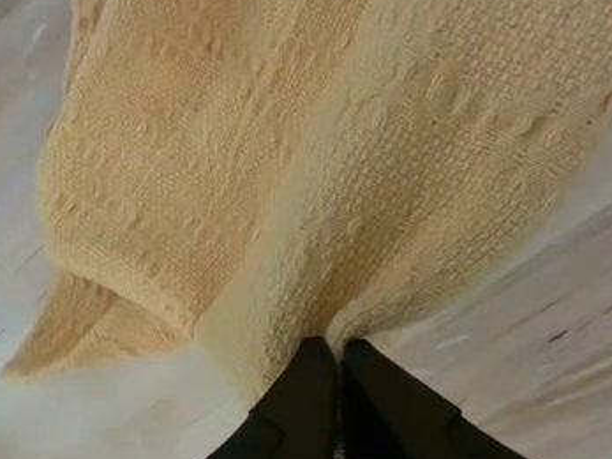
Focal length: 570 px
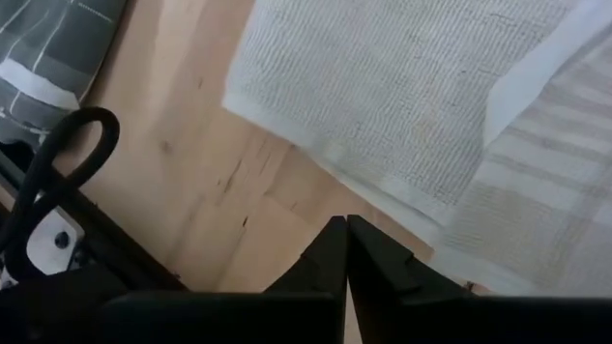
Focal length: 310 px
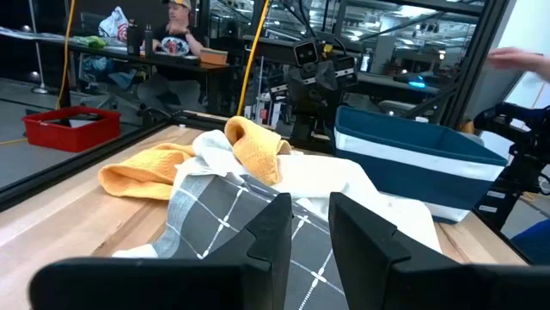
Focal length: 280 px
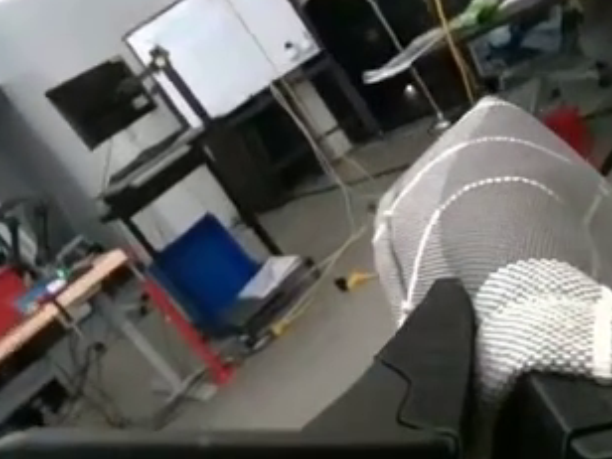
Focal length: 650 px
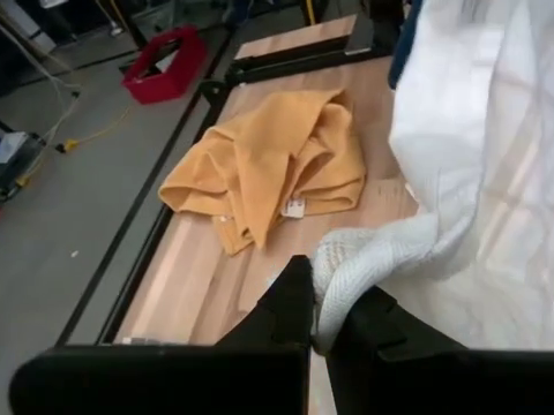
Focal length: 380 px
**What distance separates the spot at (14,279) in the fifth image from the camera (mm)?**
approximately 2122 mm

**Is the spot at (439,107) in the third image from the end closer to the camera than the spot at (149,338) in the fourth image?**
yes

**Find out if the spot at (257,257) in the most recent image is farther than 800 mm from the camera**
no

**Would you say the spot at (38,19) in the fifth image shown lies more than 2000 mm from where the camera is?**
yes

